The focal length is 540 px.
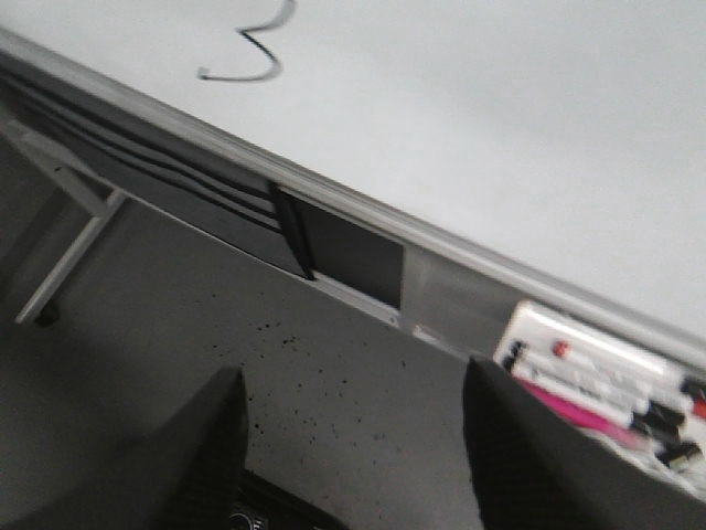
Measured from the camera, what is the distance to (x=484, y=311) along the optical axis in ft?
1.796

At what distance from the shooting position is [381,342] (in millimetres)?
1156

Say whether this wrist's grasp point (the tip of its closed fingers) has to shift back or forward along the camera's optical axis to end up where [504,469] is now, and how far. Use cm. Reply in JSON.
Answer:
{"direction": "back", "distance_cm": 2.6}

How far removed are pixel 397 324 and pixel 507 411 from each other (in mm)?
662

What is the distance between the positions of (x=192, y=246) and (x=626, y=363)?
1.015 m

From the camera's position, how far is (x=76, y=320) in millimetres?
1220

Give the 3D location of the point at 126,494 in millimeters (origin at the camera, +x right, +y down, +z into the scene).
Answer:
(-29, 31, 69)

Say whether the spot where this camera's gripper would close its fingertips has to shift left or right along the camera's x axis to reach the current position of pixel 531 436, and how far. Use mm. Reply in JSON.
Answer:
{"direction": "right", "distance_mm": 25}

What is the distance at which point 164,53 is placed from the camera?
0.371 meters

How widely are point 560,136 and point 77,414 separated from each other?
3.859 feet

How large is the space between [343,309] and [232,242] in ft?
1.559

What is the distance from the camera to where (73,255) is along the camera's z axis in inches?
46.96

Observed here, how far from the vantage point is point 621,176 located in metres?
0.281

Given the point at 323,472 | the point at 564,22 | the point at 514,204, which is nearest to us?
the point at 564,22

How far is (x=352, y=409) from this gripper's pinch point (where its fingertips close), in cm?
103.2

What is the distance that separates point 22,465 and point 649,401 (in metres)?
1.184

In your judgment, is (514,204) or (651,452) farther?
(651,452)

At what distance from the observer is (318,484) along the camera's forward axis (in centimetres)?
106.0

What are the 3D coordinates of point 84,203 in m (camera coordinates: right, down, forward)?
(-0.577, -0.105, 1.150)

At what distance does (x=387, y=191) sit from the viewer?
35.0 cm

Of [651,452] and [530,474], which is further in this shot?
[651,452]

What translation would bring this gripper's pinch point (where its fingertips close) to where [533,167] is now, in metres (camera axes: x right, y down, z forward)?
(0.096, -0.079, 0.182)

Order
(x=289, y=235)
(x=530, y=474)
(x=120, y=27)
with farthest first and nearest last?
(x=289, y=235), (x=120, y=27), (x=530, y=474)

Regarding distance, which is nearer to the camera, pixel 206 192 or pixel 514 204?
pixel 514 204

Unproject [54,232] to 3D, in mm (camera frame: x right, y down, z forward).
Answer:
(-690, -48, 1241)

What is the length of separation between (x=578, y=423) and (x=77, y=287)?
114.1 cm

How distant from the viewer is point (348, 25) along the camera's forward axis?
0.305 meters
